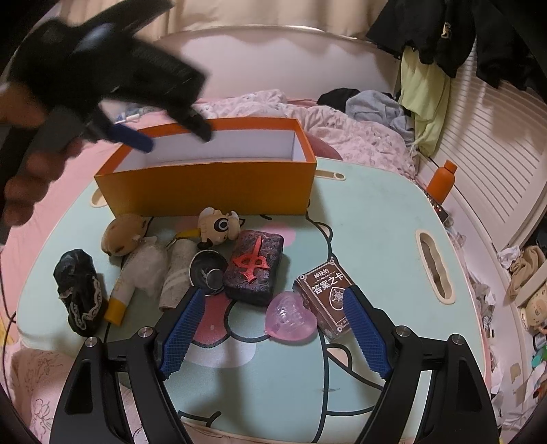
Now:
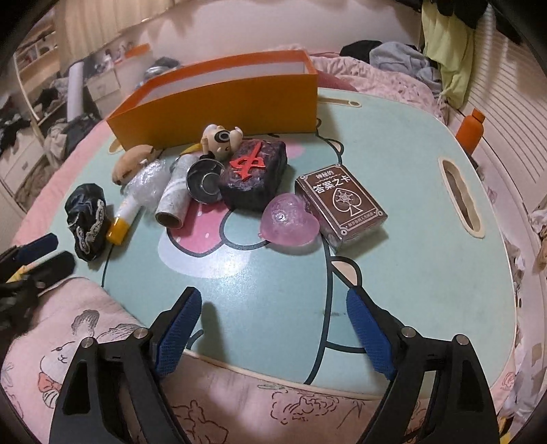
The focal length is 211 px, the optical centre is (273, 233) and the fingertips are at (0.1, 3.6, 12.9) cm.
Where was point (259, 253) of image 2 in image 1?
[264, 345]
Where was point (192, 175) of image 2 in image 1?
[193, 265]
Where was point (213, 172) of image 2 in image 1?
[216, 267]
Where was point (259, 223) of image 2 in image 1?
[263, 320]
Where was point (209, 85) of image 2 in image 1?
[206, 164]
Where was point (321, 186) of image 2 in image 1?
[319, 287]
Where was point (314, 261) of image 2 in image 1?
[312, 349]
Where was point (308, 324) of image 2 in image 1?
[310, 400]
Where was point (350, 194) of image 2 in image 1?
[344, 292]
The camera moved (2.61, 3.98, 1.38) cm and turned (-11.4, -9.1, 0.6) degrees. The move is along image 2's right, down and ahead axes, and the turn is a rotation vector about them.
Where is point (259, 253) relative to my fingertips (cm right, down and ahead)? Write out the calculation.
In image 1: (264, 345)
Lens distortion: too large to triangulate
Depth ≈ 13.7 cm
Right of the camera = (x − centre x) × depth / focal length = (259 − 273) × 13.7 / 211 = -0.9 cm
Down from the camera = (y − centre y) × depth / focal length = (253 − 233) × 13.7 / 211 = 1.3 cm
From the fingertips = (right, down, depth) − fingertips = (-0.9, 1.3, 13.7) − (0.1, 3.6, 12.9) = (-1.0, -2.3, 0.8) cm
Between the fingers? no
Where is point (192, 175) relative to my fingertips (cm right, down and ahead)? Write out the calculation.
In image 1: (193, 265)
Lens distortion: too large to triangulate
Depth ≈ 15.0 cm
Right of the camera ≈ -6.3 cm
Down from the camera ≈ -4.5 cm
From the fingertips = (right, down, depth) − fingertips = (-6.3, -4.5, 15.0) − (0.1, 3.6, 12.9) = (-6.4, -8.1, 2.1) cm
Between the fingers? no
